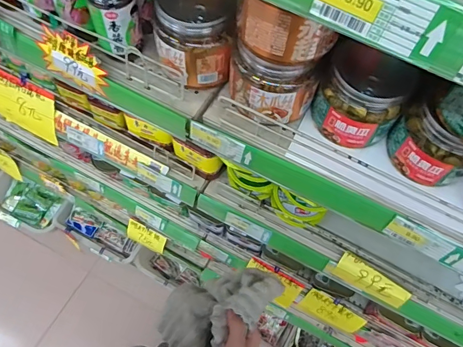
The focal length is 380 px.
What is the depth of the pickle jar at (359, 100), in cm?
46.3
